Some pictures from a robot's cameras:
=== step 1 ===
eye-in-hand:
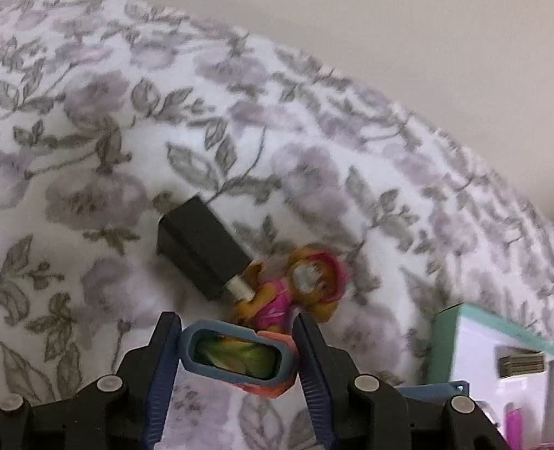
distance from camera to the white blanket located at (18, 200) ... 18.6 cm.
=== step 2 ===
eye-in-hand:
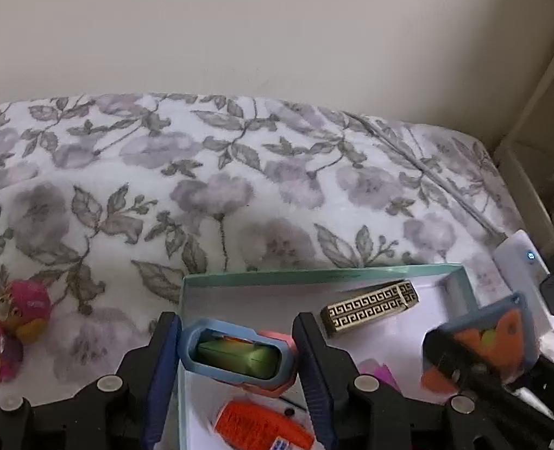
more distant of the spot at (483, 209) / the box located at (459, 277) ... The spot at (483, 209).
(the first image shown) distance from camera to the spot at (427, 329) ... 23.9 cm.
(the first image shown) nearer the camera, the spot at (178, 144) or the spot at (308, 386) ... The spot at (308, 386).
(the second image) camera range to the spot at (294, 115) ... 36.5 cm.
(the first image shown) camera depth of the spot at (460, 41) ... 30.3 cm.
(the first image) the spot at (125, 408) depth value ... 6.4 cm.
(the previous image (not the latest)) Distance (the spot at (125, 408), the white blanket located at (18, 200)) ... 20.2 cm.
